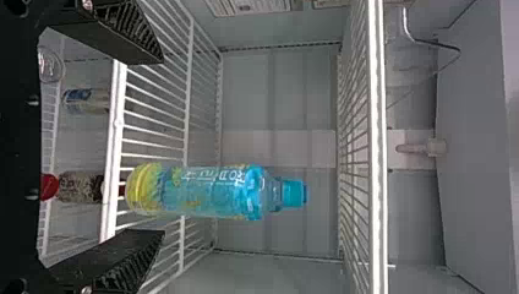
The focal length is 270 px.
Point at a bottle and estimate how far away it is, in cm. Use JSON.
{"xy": [235, 192], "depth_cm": 28.2}
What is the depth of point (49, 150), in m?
0.550
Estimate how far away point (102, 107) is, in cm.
52.3
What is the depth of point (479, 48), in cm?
41.2
